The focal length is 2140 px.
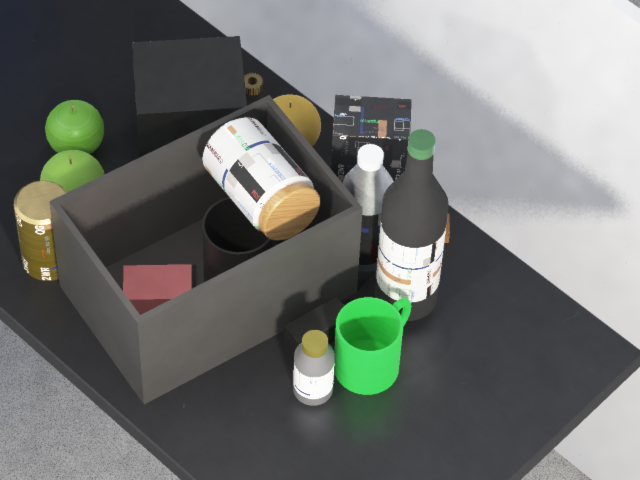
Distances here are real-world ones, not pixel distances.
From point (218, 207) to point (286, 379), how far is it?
0.219 m

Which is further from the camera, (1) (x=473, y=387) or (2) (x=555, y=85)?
(2) (x=555, y=85)

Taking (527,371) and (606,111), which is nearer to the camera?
(527,371)

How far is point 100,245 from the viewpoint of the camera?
2.566 m

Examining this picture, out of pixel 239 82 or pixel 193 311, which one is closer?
pixel 193 311

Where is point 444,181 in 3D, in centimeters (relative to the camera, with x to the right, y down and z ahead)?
(19.2, -9.0, 328.7)

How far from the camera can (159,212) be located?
2588 mm

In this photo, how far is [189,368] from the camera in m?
2.497

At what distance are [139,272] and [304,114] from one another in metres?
0.303

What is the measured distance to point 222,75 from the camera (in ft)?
8.792

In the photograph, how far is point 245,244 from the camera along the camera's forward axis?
2608mm

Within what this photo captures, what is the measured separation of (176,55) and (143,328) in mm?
463

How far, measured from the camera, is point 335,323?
2525mm

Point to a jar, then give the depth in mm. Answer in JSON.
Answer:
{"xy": [261, 178], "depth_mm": 2446}

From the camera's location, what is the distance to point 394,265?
249.3cm

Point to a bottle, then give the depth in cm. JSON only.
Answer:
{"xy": [413, 231], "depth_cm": 242.9}

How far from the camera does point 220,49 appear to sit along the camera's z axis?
8.875 feet

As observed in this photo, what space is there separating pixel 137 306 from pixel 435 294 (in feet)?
1.170

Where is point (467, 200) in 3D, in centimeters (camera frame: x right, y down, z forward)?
(22.6, -6.0, 327.1)
